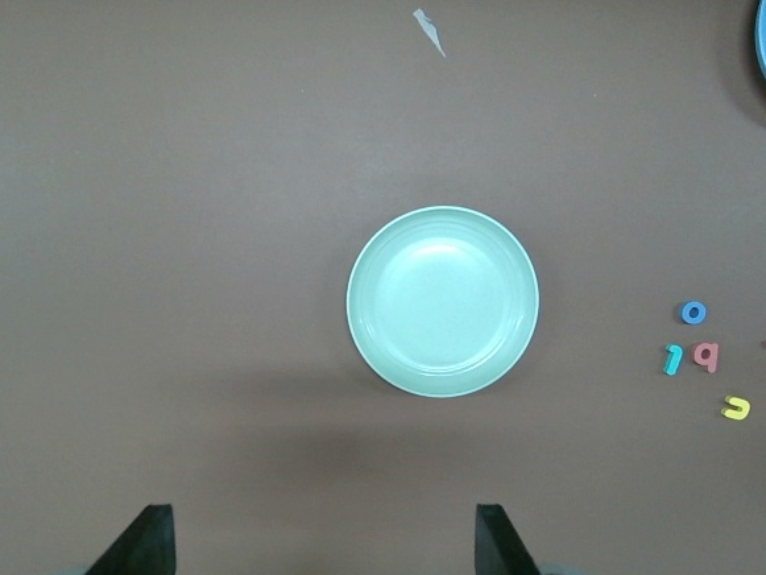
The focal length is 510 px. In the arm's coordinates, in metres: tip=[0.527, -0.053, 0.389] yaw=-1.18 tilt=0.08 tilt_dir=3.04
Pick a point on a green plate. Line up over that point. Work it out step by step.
Green plate: at (443, 290)
Where the gripper would land: (361, 327)
Error right in the picture ≈ 0.086 m
Error up in the picture ≈ 0.034 m
Picture right, in the arm's axes = (cos(yaw), sin(yaw)) = (cos(-1.18), sin(-1.18)) = (0.381, -0.925)
Picture up, in the arm's axes = (-sin(yaw), cos(yaw)) = (0.925, 0.381)
Move = error right × picture right + error up × picture up = 0.086 × (0.381, -0.925) + 0.034 × (0.925, 0.381) = (0.064, -0.067) m
New position = tip + move = (0.527, -0.053) + (0.064, -0.067) = (0.591, -0.120) m
Length of the move = √(0.064² + (-0.067)²) = 0.093 m
Lined up before moving (within 0.02 m)? 0.093 ≥ 0.02, so no
